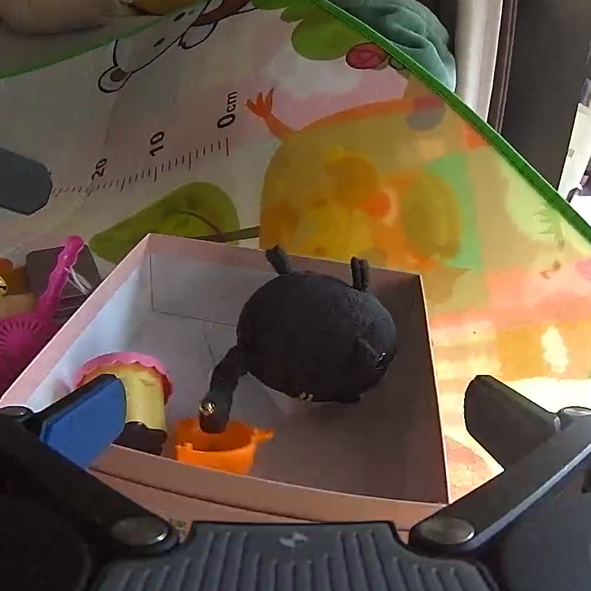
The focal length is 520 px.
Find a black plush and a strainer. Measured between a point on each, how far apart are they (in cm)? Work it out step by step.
Black plush: at (314, 334), depth ≈ 26.5 cm
Strainer: at (7, 342), depth ≈ 27.0 cm
Difference in the image plane ≈ 18.0 cm
Depth difference = 27.0 - 26.5 = 0.5 cm
Straight-line distance = √(difference in the image plane² + depth difference²) = √(18.0² + 0.5²) = 18.0 cm
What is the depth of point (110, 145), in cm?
64.0
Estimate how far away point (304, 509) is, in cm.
18.3
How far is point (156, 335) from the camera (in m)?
0.363
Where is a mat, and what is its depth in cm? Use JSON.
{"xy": [182, 148], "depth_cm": 55.8}
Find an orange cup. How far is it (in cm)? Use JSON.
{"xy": [216, 444], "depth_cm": 23.5}
